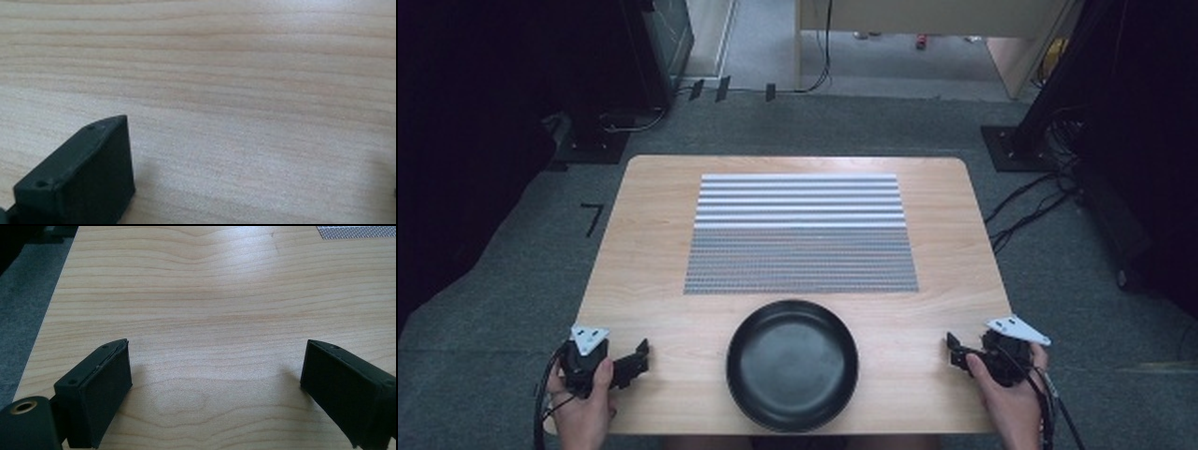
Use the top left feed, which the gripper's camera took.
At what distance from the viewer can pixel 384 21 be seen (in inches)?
4.90

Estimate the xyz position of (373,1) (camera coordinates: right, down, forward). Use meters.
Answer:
(0.072, -0.045, 0.130)

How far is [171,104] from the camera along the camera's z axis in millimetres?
117

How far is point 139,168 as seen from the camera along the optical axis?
4.23 inches

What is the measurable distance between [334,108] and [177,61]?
5.8 centimetres

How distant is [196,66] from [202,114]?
0.066 feet

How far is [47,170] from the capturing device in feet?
0.220

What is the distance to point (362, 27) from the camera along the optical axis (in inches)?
4.88

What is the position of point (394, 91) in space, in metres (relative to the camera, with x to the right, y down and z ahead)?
(0.068, -0.007, 0.109)

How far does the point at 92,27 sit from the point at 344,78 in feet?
0.320

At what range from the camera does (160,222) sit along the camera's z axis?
98 mm

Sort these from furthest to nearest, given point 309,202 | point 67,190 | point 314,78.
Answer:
point 314,78, point 309,202, point 67,190

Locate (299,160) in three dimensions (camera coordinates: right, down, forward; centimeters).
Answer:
(3.1, 1.5, 10.2)

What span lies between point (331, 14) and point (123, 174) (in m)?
0.099

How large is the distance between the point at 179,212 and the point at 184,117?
3.1 cm

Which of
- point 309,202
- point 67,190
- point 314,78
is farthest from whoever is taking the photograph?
point 314,78

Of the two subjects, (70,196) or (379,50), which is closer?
(70,196)

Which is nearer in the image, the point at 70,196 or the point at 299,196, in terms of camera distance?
the point at 70,196

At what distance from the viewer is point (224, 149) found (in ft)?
0.350

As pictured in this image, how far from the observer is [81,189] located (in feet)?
0.225

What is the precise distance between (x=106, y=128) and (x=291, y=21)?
8.4cm

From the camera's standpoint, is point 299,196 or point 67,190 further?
point 299,196

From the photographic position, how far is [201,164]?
0.346ft
